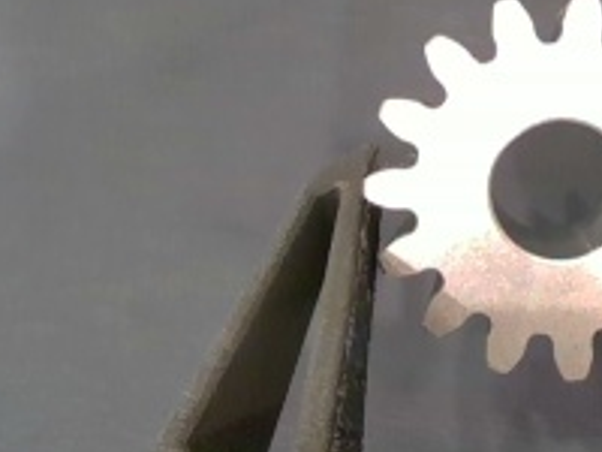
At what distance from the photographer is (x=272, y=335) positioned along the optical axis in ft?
0.307

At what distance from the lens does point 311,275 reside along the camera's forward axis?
0.101 metres

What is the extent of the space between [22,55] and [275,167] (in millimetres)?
50

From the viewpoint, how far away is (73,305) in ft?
0.629

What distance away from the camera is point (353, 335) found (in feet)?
0.306

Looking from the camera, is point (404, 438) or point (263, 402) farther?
point (404, 438)

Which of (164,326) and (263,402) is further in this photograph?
(164,326)

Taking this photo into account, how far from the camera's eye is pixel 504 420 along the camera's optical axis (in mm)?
181

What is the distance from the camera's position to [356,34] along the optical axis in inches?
6.99

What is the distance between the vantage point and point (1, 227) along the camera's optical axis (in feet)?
0.632

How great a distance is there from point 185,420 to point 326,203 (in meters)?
0.033

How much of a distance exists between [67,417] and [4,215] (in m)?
0.040

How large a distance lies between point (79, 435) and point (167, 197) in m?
0.049

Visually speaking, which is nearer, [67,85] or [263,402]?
[263,402]

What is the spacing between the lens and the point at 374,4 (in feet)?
0.579

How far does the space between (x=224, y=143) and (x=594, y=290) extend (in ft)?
0.315

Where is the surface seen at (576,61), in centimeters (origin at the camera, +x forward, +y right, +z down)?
(10.0, 2.9, -1.7)

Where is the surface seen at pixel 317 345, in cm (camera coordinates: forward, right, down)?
(8.9, 0.2, 1.1)

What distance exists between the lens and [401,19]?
6.92 inches

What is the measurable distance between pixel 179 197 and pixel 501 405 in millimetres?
71

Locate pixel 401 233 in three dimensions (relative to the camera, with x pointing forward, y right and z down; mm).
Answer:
(111, 12, 1)
